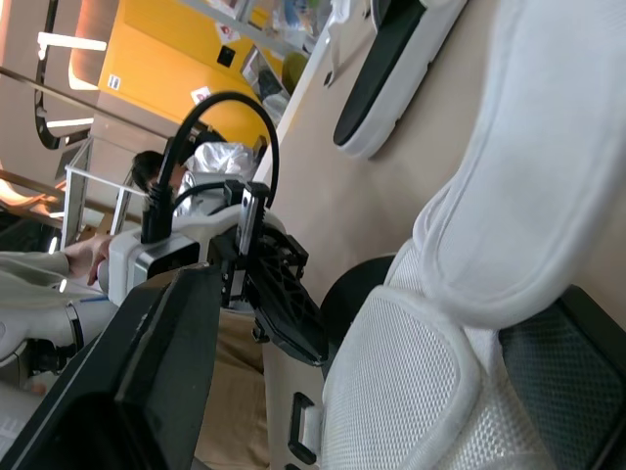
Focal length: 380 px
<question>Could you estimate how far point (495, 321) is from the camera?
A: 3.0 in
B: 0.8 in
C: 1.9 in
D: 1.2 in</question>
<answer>A</answer>
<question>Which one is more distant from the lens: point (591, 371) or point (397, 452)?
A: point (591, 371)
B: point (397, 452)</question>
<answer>B</answer>
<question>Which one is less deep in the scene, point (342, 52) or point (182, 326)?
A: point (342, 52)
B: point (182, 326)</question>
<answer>B</answer>
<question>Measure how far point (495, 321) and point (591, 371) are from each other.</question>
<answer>0.7 in.</answer>
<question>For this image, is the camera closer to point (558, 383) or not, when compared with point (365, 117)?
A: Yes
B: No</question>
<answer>A</answer>
